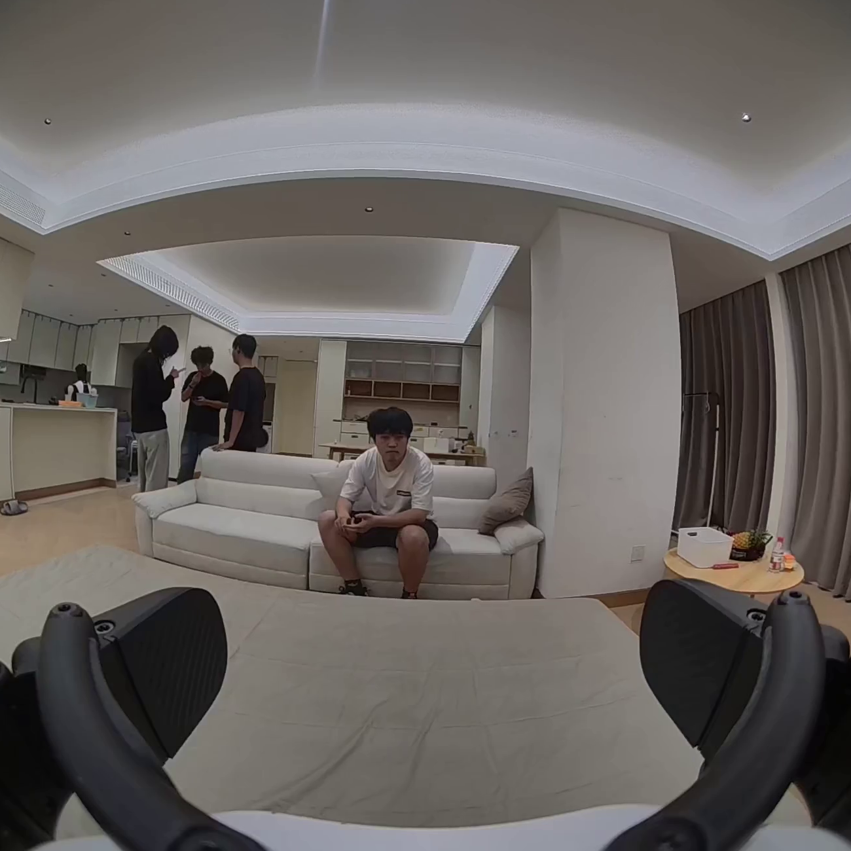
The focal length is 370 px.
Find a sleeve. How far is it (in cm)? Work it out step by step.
Location: (421, 489)
Endpoints: (421, 509), (423, 456)
Size in the image = sqrt((423 - 421)**2 + (509 - 456)**2) = 53 px
Actual size ~ 27.7 cm
Distance = focal length * actual size / size in the image = 370 * 27.7 / 53 = 193.4 cm
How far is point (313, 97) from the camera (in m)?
1.488
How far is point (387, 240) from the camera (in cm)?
325.3
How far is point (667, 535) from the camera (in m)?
1.894
